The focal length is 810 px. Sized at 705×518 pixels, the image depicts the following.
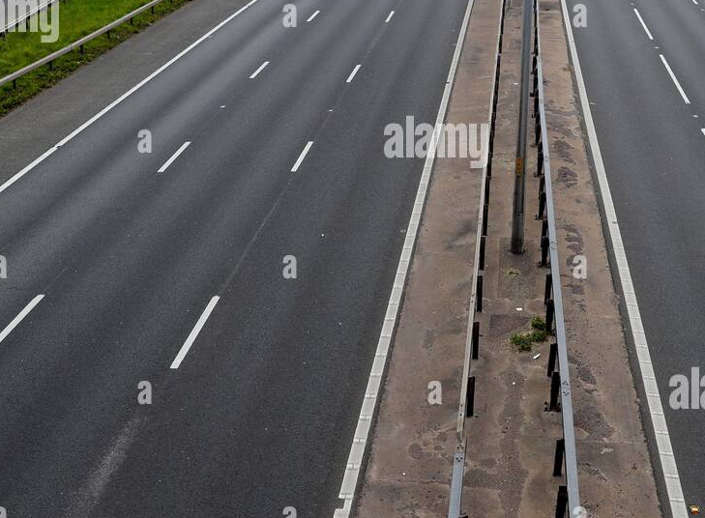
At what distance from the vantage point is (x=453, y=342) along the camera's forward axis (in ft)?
41.1

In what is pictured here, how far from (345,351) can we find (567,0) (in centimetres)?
2615

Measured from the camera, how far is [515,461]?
10.1 metres

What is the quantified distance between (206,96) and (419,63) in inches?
272

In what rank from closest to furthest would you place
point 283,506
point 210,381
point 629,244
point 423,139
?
point 283,506 < point 210,381 < point 629,244 < point 423,139

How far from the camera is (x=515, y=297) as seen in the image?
13470mm

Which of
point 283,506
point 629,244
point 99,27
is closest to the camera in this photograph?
point 283,506

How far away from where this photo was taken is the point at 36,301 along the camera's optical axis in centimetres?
1415

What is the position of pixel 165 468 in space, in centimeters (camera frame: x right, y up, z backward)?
(-226, -255, -1057)

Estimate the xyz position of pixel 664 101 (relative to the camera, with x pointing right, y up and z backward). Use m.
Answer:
(8.85, 4.43, -22.11)

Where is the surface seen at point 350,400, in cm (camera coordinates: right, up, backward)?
(-1, -194, -1153)

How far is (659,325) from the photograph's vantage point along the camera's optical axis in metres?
12.8

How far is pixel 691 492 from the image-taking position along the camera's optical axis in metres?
9.68

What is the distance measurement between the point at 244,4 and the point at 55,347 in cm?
2420

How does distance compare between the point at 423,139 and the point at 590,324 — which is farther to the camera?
the point at 423,139

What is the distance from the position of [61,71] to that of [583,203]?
1724cm

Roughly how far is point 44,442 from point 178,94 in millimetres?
14665

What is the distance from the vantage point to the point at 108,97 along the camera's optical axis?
78.2 feet

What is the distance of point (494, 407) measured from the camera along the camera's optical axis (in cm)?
1108

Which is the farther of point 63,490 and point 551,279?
point 551,279

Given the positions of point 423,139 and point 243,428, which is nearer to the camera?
point 243,428

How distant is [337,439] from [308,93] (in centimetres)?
1446

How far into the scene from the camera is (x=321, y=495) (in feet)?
32.8
